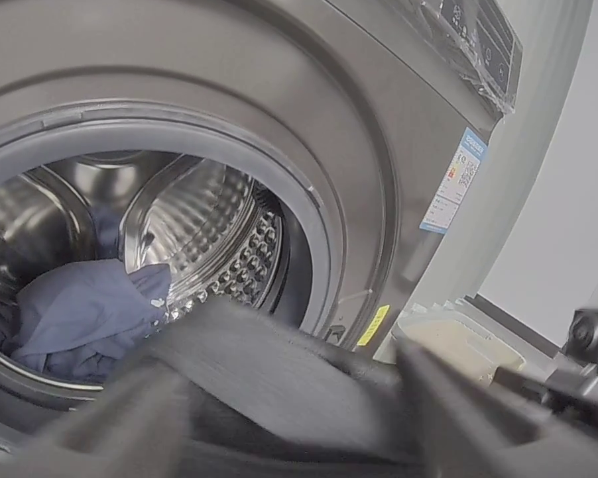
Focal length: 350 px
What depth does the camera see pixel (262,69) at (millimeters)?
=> 177 millimeters.
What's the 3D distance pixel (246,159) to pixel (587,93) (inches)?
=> 103.0 inches.
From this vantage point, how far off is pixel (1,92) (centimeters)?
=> 11.5 centimeters.
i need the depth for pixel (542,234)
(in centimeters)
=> 197.7 centimeters.
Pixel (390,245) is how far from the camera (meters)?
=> 0.317 meters.
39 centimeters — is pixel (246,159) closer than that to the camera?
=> Yes.
